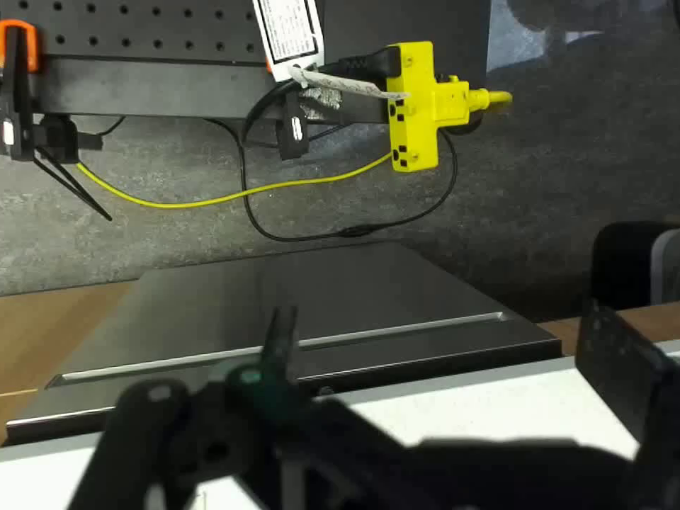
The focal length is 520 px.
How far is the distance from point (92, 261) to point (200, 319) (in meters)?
0.64

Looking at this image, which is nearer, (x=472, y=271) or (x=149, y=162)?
(x=149, y=162)

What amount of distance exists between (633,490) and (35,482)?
1.722 feet

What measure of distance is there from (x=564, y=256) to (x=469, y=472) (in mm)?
1489

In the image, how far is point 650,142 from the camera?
4.674 ft

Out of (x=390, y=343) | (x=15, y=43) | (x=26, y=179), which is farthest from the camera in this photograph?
(x=26, y=179)

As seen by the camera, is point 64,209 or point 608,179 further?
point 608,179

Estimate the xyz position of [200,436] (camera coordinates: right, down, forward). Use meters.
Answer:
(-0.030, 0.039, 0.111)

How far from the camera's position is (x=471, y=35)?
498mm

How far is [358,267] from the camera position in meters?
1.05

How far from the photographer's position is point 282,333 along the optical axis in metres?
0.14

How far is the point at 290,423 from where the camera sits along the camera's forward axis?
0.302 ft

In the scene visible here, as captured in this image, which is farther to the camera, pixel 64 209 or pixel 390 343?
pixel 64 209

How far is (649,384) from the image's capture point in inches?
4.92

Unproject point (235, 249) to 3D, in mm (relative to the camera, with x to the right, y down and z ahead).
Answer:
(-267, -14, 1325)

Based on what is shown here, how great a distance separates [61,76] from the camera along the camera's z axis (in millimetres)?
446

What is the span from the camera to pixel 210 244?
1.31 m

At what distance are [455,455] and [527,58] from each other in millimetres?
1427

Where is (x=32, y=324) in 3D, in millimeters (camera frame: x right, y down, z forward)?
(-550, 125, 927)

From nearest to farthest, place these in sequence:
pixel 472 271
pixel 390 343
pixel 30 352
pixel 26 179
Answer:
1. pixel 390 343
2. pixel 30 352
3. pixel 26 179
4. pixel 472 271

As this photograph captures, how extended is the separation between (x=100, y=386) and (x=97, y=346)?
14.7 cm

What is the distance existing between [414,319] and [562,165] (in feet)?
3.03

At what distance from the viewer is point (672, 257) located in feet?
3.79
